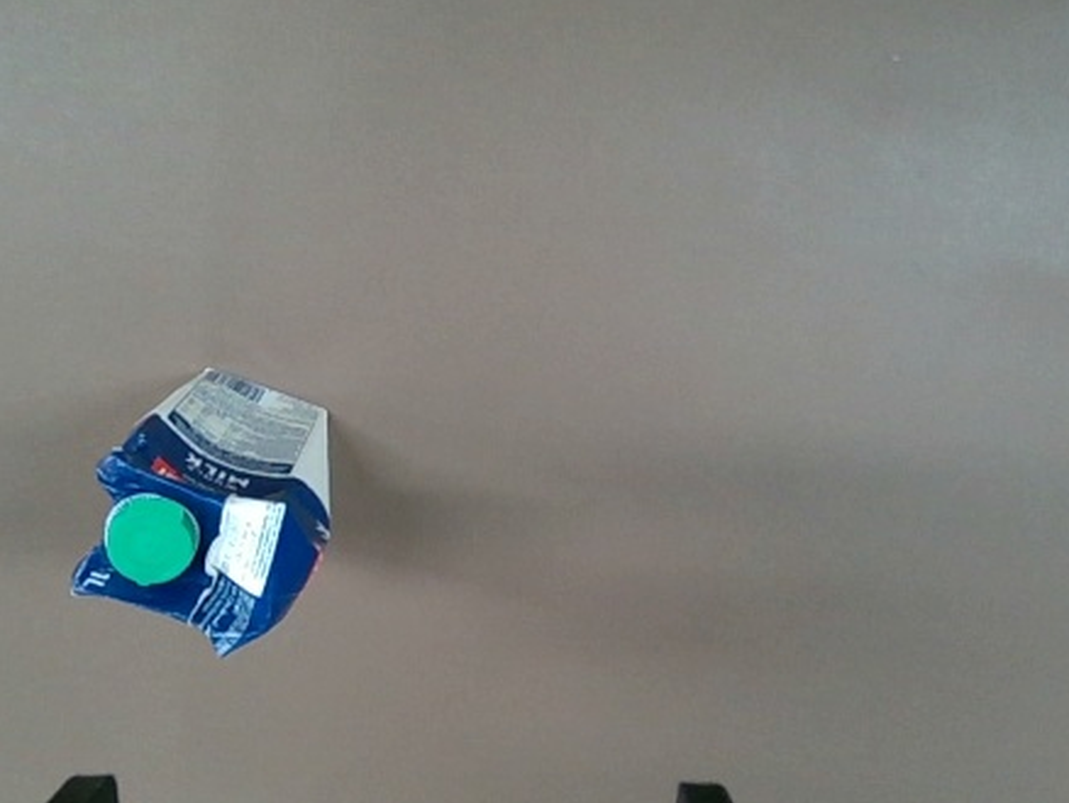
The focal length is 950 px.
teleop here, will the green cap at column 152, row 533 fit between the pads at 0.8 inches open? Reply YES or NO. NO
